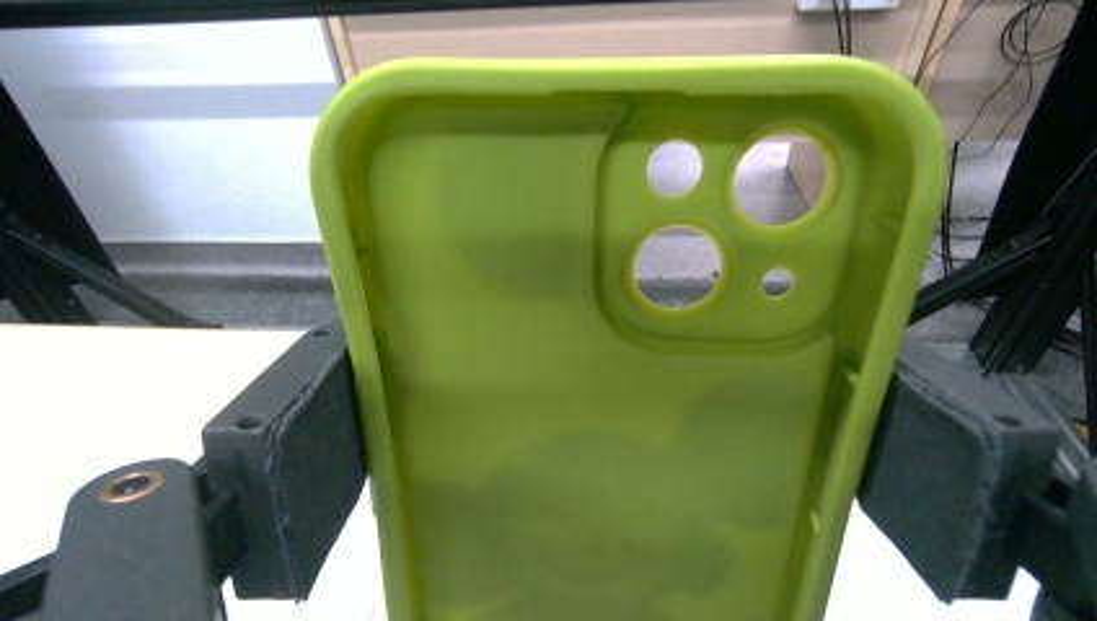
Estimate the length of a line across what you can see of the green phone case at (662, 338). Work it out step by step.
Actual size ≈ 7.2 cm
Edge pixels: (347, 338), (901, 338)
Apparent size = 901 − 347 = 554 px
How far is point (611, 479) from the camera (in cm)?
8.9
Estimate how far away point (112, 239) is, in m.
1.546
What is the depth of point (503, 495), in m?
0.090
